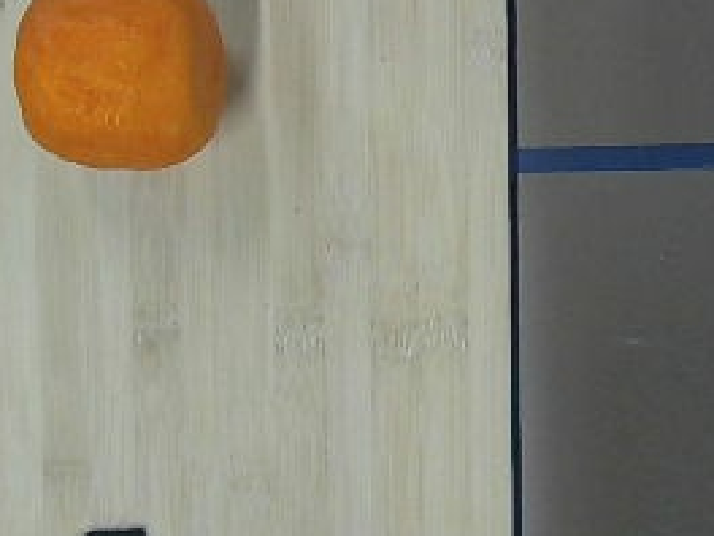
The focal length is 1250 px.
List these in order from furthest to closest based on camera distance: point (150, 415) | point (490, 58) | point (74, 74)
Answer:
point (150, 415)
point (490, 58)
point (74, 74)

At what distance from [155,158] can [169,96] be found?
0.03 metres

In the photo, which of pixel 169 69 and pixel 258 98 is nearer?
pixel 169 69

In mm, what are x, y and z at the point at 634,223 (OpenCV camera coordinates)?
(111, -18, 497)

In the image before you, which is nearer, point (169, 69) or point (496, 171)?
point (169, 69)

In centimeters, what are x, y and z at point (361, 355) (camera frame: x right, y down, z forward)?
(0.2, 3.5, 50.3)

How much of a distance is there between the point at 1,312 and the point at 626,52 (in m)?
0.27

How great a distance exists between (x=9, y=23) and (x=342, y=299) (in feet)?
0.56

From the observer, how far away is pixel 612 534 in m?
0.52

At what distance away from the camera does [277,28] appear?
48.6cm

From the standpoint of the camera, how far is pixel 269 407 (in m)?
0.51

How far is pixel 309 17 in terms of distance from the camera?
19.06 inches

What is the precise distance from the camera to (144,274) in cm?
50.6

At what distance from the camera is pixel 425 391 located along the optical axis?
50.4 centimetres

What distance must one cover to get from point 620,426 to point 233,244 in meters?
0.17

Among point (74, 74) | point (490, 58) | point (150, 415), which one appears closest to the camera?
point (74, 74)

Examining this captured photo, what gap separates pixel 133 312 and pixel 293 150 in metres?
0.09

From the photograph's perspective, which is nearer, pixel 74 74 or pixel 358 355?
pixel 74 74

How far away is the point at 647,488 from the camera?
51.5 cm

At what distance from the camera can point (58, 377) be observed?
0.52 meters

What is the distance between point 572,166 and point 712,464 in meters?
0.13

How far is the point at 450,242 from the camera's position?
0.49 metres

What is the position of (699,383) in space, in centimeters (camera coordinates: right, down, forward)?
(13.8, 4.6, 50.6)
